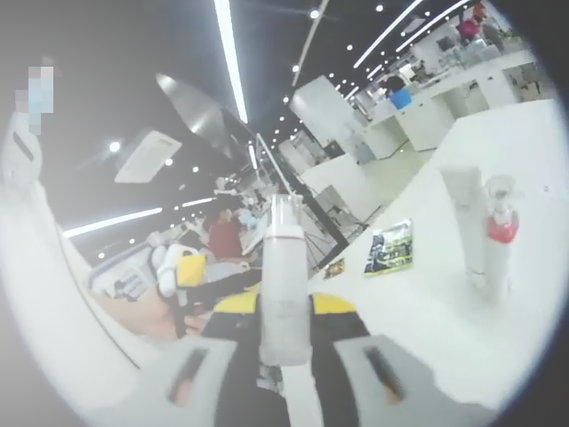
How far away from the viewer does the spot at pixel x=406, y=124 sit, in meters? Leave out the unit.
2.14
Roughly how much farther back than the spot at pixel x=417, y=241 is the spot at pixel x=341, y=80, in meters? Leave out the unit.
4.15
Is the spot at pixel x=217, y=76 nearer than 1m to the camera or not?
No.
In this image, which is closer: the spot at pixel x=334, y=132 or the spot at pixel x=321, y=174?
spot at pixel x=321, y=174
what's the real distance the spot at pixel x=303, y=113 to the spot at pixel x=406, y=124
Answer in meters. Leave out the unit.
2.93
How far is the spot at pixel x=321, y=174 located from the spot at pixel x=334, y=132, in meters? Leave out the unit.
2.75
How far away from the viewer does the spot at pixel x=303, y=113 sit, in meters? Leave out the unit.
4.41
